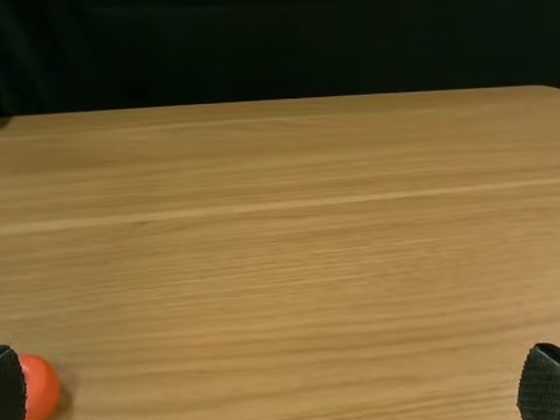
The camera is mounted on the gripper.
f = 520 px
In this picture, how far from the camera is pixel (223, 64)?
Around 69.4 centimeters.

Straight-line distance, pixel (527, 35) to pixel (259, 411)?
It's about 69.1 centimeters.

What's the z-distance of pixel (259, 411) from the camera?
It's about 26.7 centimeters away.

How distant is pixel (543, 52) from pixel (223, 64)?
Somewhere around 46.9 centimeters.

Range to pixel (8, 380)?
Around 9.2 centimeters.

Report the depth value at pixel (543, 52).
Around 75.5 centimeters.

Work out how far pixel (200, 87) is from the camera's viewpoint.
I'd say 70.6 centimeters.

